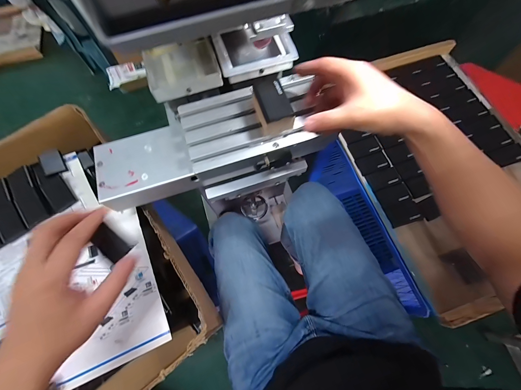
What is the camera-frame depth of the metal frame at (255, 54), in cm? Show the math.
Edges: (218, 62), (292, 39)
Actual size parallel to the image plane: about 12.7 cm
Size in pixels = sqrt((292 - 218)^2 + (62 - 39)^2) = 77 px
Focal length: about 240 px
Distance from the camera = focal length * actual size / size in pixels = 240 * 12.7 / 77 = 39.6 cm
